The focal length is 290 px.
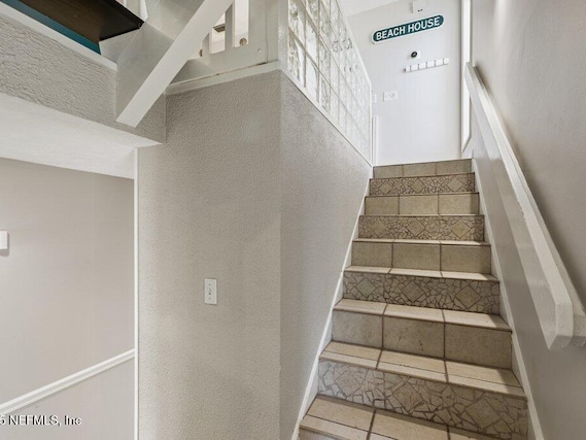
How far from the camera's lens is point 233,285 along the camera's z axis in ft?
3.67

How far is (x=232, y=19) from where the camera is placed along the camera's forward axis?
1.14 metres

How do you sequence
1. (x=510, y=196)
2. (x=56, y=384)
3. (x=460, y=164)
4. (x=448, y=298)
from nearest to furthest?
1. (x=510, y=196)
2. (x=448, y=298)
3. (x=56, y=384)
4. (x=460, y=164)

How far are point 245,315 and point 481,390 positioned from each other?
3.41 feet

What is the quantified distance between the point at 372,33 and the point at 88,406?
5.01 metres

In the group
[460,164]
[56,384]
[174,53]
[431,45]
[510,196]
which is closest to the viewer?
[174,53]

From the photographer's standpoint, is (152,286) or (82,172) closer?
(152,286)

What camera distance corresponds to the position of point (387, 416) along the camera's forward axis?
128cm

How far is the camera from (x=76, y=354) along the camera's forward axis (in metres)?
2.17

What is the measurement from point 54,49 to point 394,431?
6.01ft

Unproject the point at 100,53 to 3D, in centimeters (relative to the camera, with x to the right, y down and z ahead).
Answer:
(-70, -61, 106)

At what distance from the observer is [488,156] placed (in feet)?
5.80

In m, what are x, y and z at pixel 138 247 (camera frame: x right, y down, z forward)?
(-0.71, 0.13, 1.33)

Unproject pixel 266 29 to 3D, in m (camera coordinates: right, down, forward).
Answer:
(-0.10, -0.70, 1.05)

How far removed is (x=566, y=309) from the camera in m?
0.70

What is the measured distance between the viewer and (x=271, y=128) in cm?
104

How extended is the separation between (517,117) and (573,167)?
26.3 inches

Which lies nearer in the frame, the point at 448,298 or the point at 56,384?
the point at 448,298

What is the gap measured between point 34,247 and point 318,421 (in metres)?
2.09

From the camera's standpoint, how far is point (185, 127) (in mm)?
1215

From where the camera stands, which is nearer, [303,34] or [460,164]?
[303,34]

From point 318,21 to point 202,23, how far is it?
2.41 feet

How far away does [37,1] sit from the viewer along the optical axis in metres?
0.81
